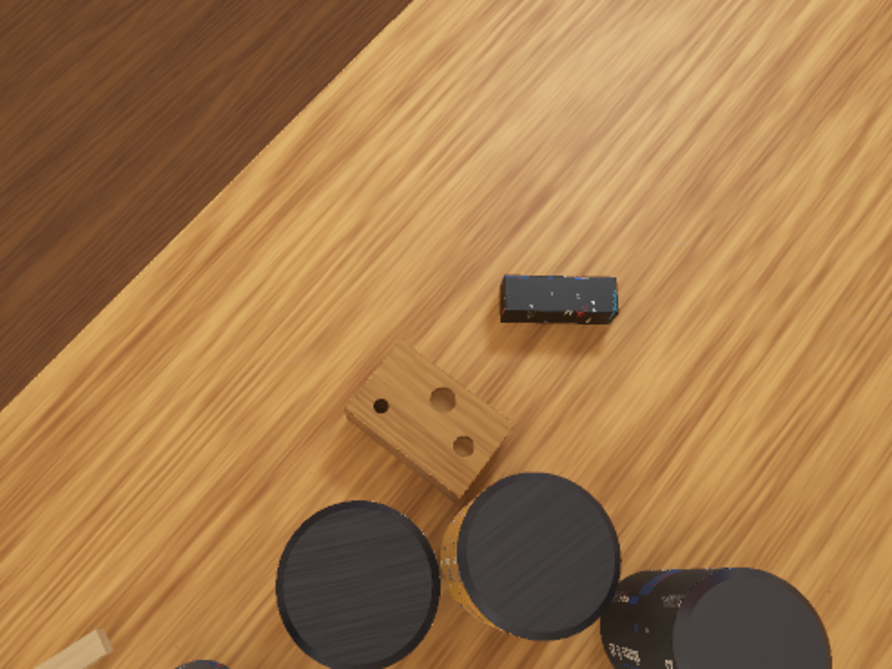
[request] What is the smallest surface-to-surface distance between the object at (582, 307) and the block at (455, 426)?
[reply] 2 in
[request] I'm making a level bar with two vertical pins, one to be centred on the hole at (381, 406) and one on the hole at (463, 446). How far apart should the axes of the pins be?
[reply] 2 in
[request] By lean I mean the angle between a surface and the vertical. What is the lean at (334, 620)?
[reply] 90 degrees
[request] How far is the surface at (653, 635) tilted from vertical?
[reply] 0 degrees
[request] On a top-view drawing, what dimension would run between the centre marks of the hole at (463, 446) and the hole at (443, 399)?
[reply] 1 in
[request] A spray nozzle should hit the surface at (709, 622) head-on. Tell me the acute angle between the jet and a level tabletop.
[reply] 90 degrees
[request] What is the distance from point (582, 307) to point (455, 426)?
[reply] 4 in
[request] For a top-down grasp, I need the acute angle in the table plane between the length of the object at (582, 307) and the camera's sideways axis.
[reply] 0 degrees
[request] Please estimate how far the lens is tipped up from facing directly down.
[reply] 18 degrees
